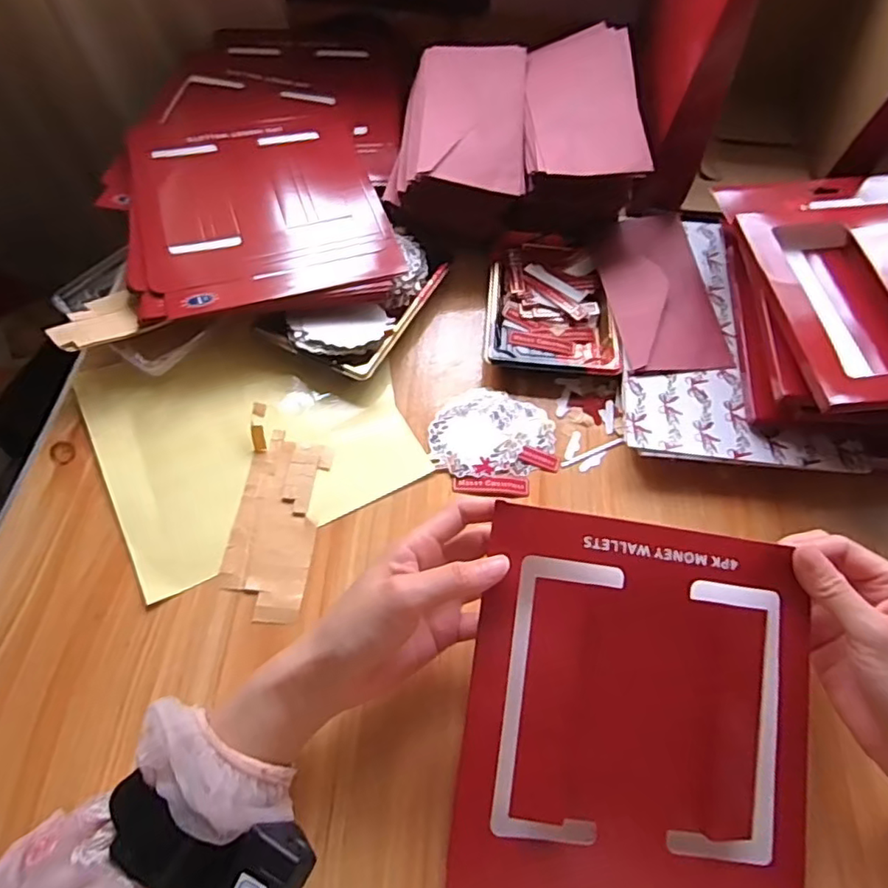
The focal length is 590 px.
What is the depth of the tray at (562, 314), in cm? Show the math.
Edges: (553, 237), (553, 371)
Physical size ≈ 12.0 cm
Size in pixels = 371 - 237 = 134 px
Distance = focal length · physical size / size in pixels = 590 · 12.0 / 134 = 52.8 cm
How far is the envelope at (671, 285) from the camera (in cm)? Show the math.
Edges: (635, 217), (679, 372)
Physical size ≈ 14.3 cm
Size in pixels = √((679 - 635)² + (372 - 217)²) = 161 px
Distance = focal length · physical size / size in pixels = 590 · 14.3 / 161 = 52.4 cm
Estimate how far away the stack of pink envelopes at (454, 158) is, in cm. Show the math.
Edges: (454, 45), (454, 245)
Physical size ≈ 18.8 cm
Size in pixels = 245 - 45 = 200 px
Distance = focal length · physical size / size in pixels = 590 · 18.8 / 200 = 55.5 cm
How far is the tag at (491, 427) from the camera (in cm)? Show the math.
Edges: (428, 433), (555, 433)
Physical size ≈ 10.2 cm
Size in pixels = 555 - 428 = 127 px
Distance = focal length · physical size / size in pixels = 590 · 10.2 / 127 = 47.4 cm
